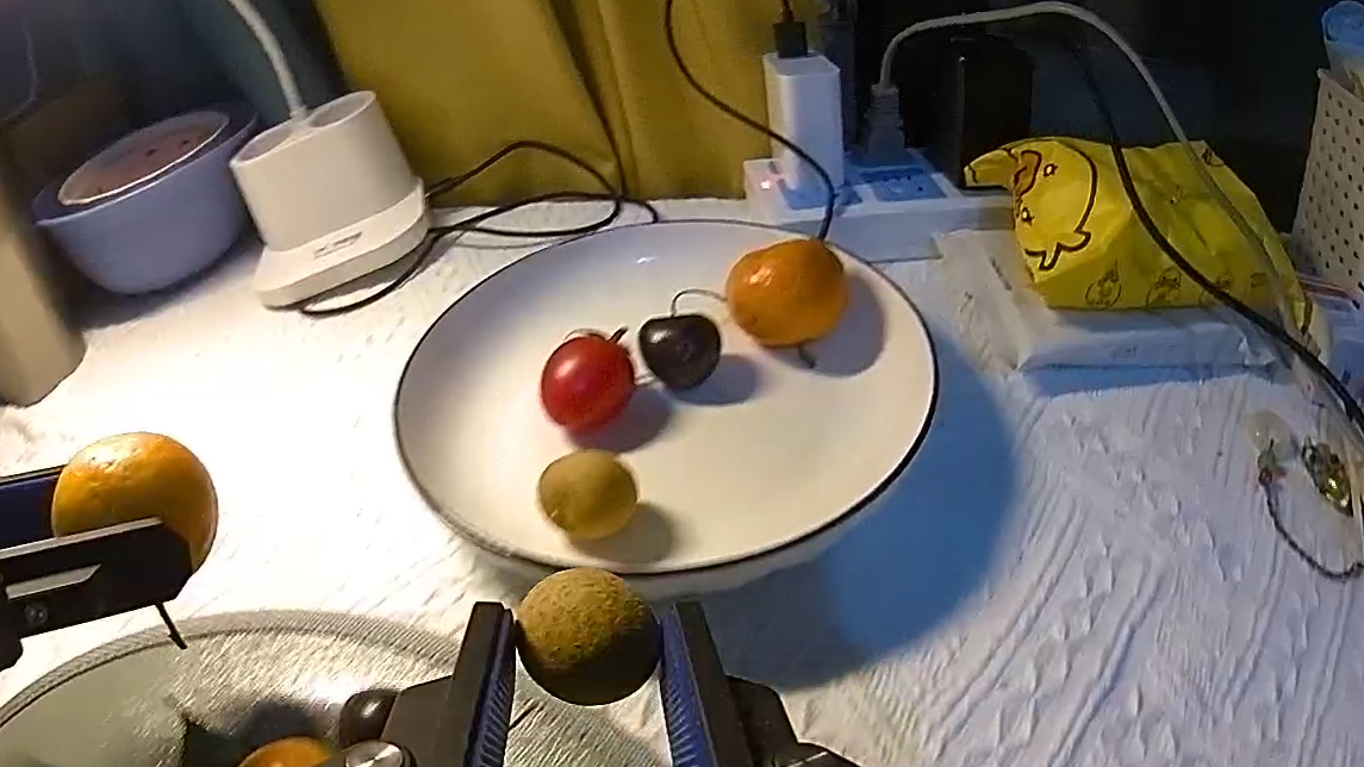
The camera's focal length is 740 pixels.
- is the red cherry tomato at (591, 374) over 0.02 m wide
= Yes
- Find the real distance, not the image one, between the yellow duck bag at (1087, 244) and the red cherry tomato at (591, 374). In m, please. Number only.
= 0.186
